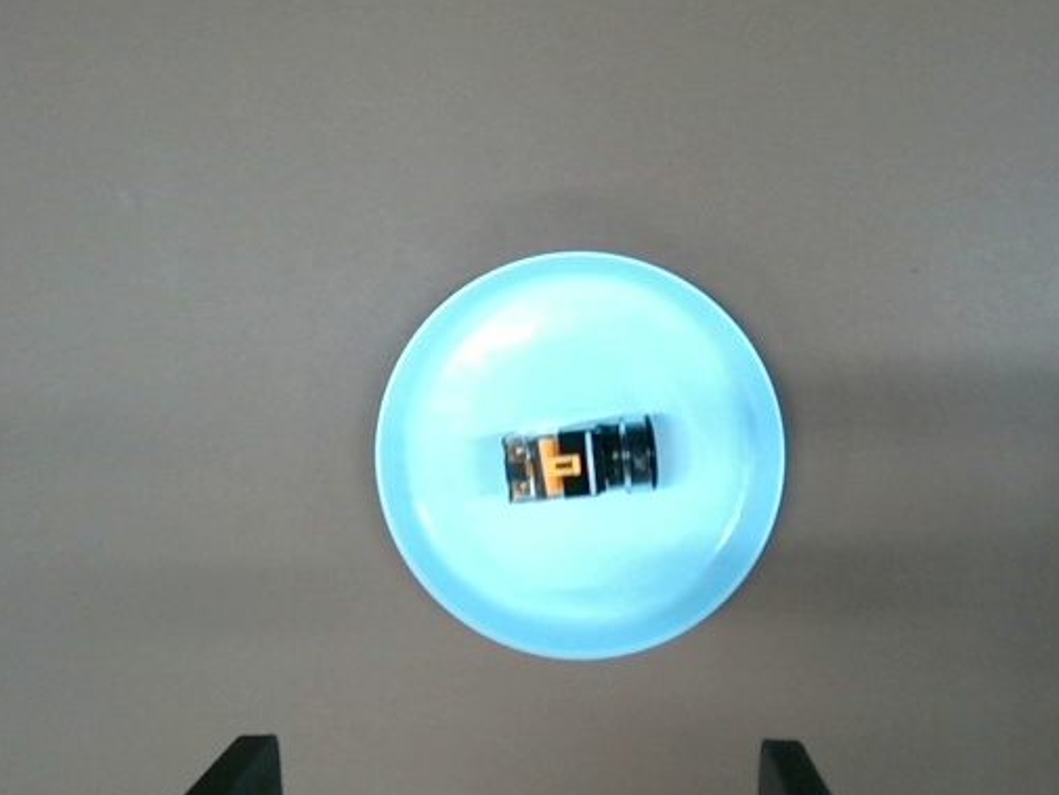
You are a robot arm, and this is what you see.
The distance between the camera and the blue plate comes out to 373 millimeters.
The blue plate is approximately 186 millimeters in width.
